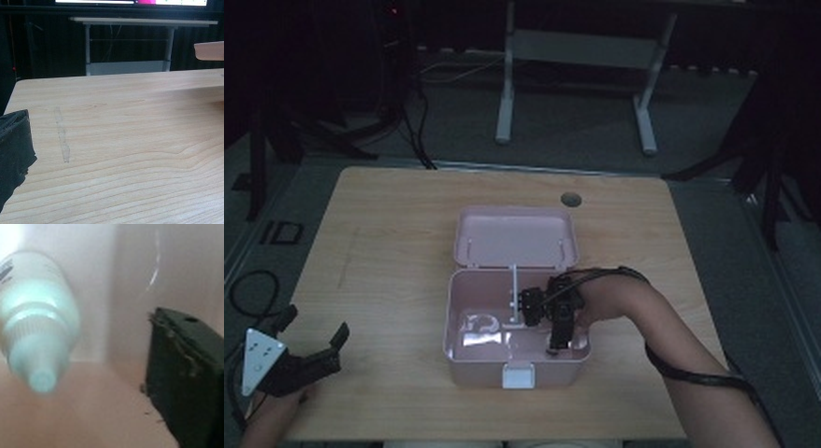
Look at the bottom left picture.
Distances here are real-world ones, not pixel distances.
The distance from the point at (x=133, y=290) to the point at (x=193, y=228) is four centimetres.
The point at (x=127, y=316) has a depth from the camera of eighteen centimetres.
Relative to the camera, the point at (x=133, y=290) sits at a depth of eighteen centimetres.
